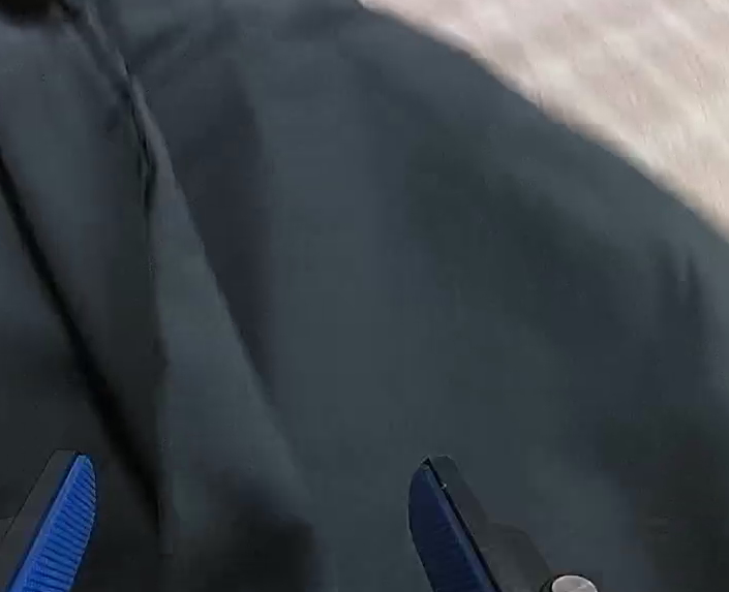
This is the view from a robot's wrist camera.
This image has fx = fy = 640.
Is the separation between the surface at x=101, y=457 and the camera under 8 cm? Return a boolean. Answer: false
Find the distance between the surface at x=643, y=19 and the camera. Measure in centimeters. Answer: 24.8 cm
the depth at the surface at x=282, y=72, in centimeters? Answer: 22.3 cm
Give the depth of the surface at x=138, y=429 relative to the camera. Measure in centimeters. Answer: 16.4 cm
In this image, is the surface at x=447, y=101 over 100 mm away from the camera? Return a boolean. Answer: true
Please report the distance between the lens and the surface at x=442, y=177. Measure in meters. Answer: 0.198 m
